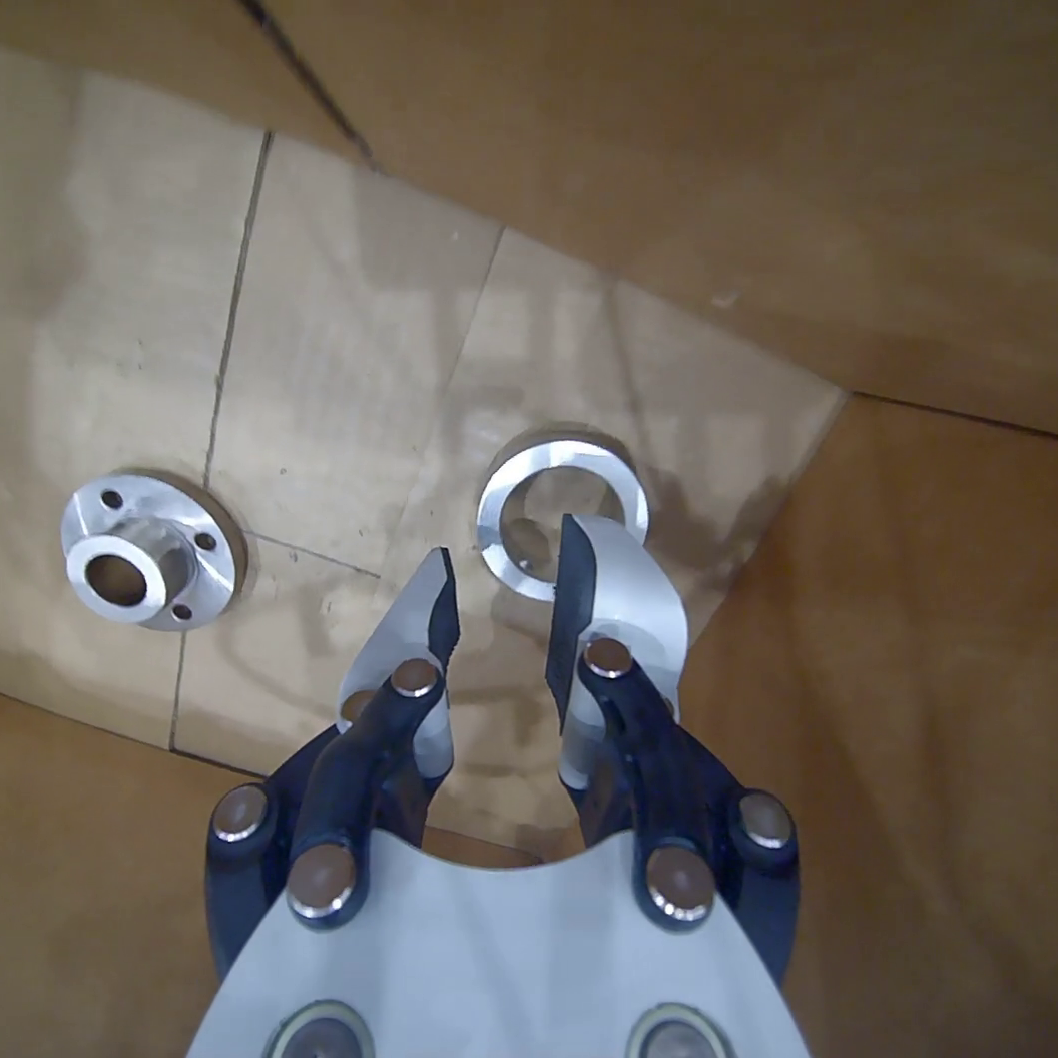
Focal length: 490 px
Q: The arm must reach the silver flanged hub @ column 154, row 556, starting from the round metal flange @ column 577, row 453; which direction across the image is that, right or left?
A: left
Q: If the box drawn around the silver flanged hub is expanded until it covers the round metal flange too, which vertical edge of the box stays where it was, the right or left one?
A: left
